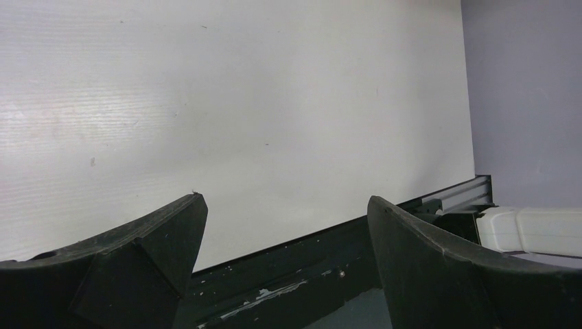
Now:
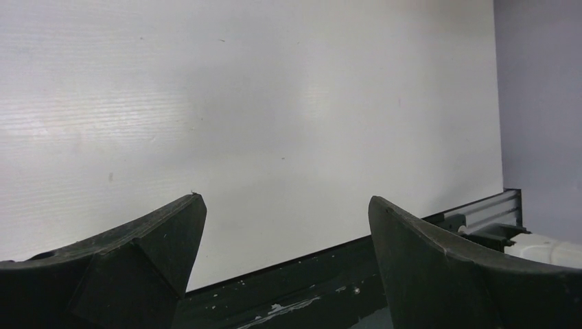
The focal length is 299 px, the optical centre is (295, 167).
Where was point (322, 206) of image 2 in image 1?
[306, 191]
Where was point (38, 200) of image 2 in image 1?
[14, 186]
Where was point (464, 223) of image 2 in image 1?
[440, 207]
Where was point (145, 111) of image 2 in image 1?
[127, 95]
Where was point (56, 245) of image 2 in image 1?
[35, 232]
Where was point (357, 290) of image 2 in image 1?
[342, 274]
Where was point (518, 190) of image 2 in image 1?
[488, 176]
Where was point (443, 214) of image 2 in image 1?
[420, 199]
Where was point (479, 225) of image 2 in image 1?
[454, 208]
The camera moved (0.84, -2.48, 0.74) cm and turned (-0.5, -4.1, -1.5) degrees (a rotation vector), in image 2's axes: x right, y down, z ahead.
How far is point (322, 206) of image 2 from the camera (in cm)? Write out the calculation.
In image 1: (306, 191)
Lens distortion: small
Without the rotation = (306, 191) rotated by (0.5, 4.1, 1.5) degrees = (327, 189)
Shift in y = 189 - 206 = -17 px
Pixels from centre = 189 - 167 = 22 px
Depth = (focal length * move down - pixels from centre * move ahead) / shift = (299 * (-2.48) - 22 * 0.74) / (-17) = (-741.52 - 16.28) / (-17) = -757.8 / (-17) = 44.6 cm
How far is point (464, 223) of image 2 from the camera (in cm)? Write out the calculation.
In image 1: (440, 207)
Lens distortion: small
Without the rotation = (440, 207) rotated by (0.5, 4.1, 1.5) degrees = (466, 210)
Shift in y = 210 - 223 = -13 px
Pixels from centre = 210 - 167 = 43 px
Depth = (focal length * move down - pixels from centre * move ahead) / shift = (299 * (-2.48) - 43 * 0.74) / (-13) = (-741.52 - 31.82) / (-13) = -773.34 / (-13) = 59.5 cm
